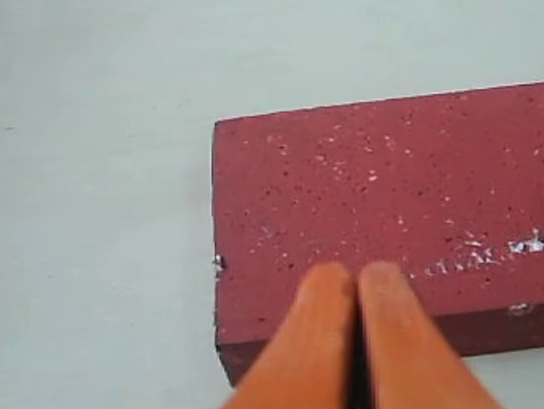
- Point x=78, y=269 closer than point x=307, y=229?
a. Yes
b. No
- b
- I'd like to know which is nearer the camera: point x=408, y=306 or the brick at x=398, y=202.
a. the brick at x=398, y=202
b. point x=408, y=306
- b
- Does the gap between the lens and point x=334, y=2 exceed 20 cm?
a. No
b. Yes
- b
